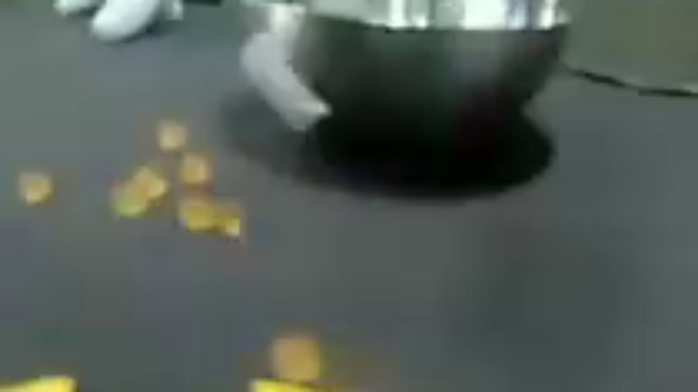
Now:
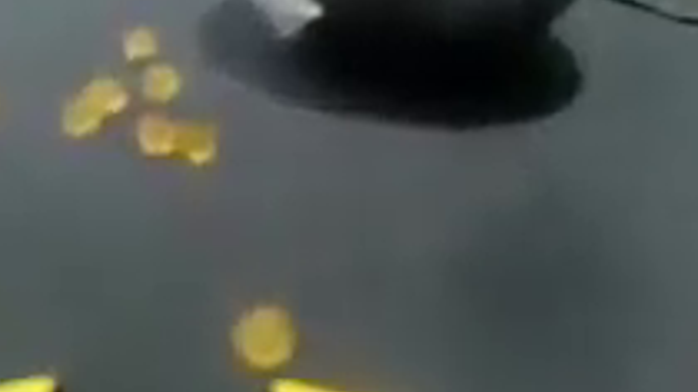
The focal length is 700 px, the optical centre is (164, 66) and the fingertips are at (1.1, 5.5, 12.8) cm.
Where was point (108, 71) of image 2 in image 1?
[148, 161]
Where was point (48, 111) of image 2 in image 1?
[102, 196]
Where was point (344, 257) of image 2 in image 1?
[360, 313]
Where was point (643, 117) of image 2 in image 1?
[616, 179]
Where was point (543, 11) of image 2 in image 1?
[516, 100]
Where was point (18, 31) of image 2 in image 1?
[60, 123]
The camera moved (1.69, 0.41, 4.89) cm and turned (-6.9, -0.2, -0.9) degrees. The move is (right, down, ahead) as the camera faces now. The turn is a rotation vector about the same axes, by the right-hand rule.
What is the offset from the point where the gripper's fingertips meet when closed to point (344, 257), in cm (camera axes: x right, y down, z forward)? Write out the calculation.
Same point in image 1: (360, 313)
Lens distortion: too large to triangulate
Depth ≈ 19.4 cm
Right of the camera ≈ 5.2 cm
Down from the camera ≈ 5.6 cm
Offset = (right, down, depth) − fingertips = (5.2, 5.6, 19.4) − (1.1, 5.5, 12.8) = (4.1, 0.1, 6.6) cm
Is that point where the fingertips would close? no
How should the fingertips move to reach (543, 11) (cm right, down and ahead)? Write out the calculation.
Same point in image 1: (516, 100)
Lens distortion: too large to triangulate
Depth ≈ 25.1 cm
Right of the camera ≈ 15.2 cm
Down from the camera ≈ -2.2 cm
Offset = (right, down, depth) − fingertips = (15.2, -2.2, 25.1) − (1.1, 5.5, 12.8) = (14.1, -7.7, 12.3) cm
Is that point where the fingertips would close? no
